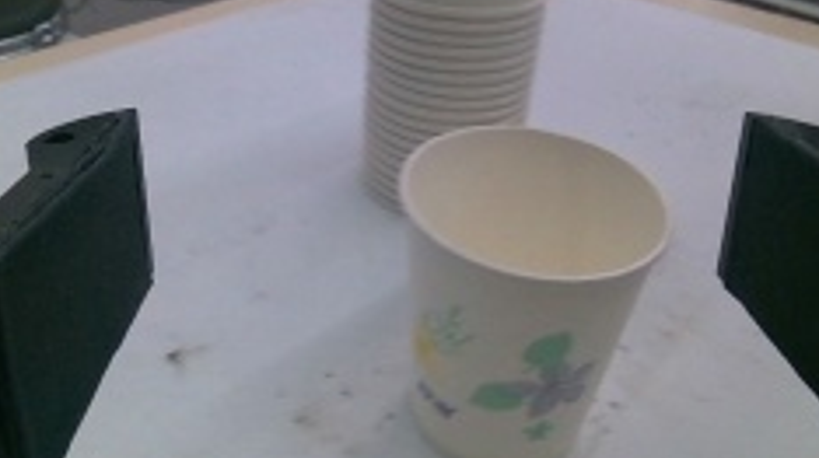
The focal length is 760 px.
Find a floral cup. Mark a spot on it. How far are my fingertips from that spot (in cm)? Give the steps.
Where the fingertips would meet: pixel (432, 196), depth ≈ 11.4 cm
Floral cup: pixel (533, 312), depth ≈ 17.8 cm
Forward = object depth − fingertip depth = 17.8 − 11.4 = 6.4 cm
Right of the fingertips ≈ 2.9 cm
Down from the fingertips ≈ 3.2 cm
Straight-line distance = √(forward² + right² + down²) = √(6.4² + 2.9² + 3.2²) = 7.7 cm
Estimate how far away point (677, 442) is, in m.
0.234
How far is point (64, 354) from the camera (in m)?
0.080
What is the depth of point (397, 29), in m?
0.298
